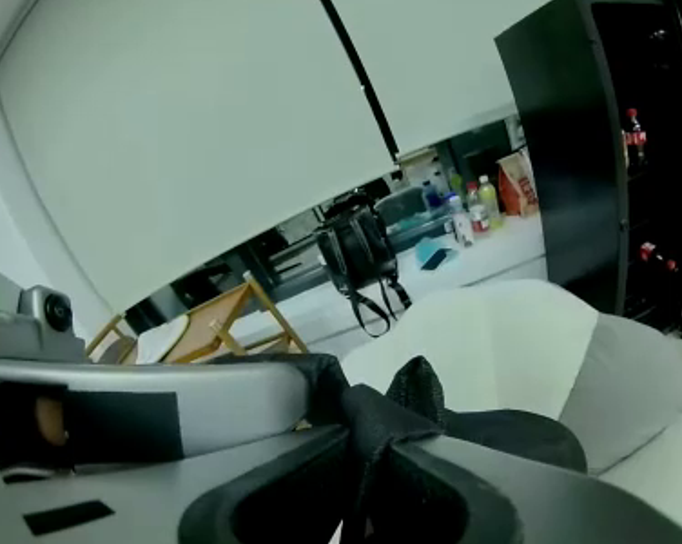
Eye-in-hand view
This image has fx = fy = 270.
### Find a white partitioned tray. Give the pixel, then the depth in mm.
I can't find the white partitioned tray in this picture.

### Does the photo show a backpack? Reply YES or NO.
YES

